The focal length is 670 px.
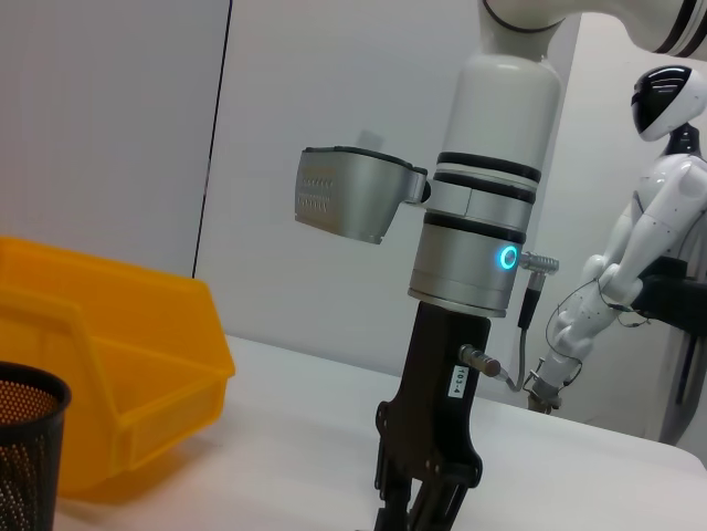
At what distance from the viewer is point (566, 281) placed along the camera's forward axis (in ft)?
7.751

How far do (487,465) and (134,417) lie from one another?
1.003ft

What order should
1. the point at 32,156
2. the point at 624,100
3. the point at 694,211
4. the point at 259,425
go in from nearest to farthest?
the point at 259,425, the point at 32,156, the point at 694,211, the point at 624,100

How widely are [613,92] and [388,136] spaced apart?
174.6cm

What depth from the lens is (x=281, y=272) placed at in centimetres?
82.1

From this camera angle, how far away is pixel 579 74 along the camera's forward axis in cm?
227.2

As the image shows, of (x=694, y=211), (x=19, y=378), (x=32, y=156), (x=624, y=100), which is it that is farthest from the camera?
(x=624, y=100)

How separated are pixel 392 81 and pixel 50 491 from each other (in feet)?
1.974

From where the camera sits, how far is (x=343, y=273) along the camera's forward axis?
2.635 feet

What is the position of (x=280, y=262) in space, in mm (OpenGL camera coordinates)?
(-81, 7, -820)

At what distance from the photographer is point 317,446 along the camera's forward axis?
536 millimetres

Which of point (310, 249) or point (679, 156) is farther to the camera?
point (679, 156)

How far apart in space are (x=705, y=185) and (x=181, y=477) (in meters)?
1.645

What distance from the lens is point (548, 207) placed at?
2348mm

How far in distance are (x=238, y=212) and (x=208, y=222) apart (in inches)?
1.64

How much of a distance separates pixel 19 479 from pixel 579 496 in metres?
0.416

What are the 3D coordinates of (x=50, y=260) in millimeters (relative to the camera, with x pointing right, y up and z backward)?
(-227, 6, -522)

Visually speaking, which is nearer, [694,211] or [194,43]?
[194,43]

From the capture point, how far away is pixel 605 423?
2310 mm

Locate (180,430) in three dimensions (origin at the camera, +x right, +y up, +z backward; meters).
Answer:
(-0.106, -0.104, -0.432)

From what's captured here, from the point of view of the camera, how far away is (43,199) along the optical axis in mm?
796

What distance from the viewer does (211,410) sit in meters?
0.471
